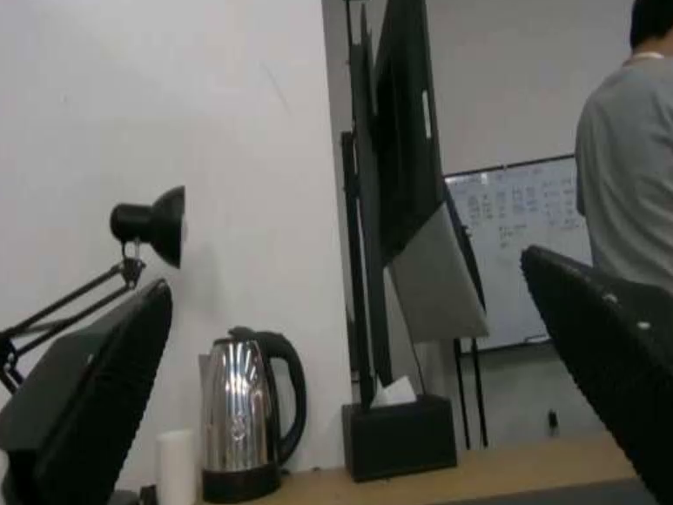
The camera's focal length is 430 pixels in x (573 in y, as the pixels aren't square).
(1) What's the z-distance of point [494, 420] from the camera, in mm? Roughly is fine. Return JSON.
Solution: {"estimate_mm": 2947}
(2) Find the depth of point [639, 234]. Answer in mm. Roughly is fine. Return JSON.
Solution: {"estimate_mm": 1224}
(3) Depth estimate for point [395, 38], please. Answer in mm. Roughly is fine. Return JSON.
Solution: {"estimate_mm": 1092}
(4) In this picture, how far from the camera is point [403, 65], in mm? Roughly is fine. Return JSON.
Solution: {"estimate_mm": 1058}
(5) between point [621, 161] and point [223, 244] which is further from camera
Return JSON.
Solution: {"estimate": "point [621, 161]"}
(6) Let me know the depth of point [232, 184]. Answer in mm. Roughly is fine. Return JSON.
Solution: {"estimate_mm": 1017}
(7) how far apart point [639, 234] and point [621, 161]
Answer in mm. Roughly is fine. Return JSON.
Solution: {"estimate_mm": 165}
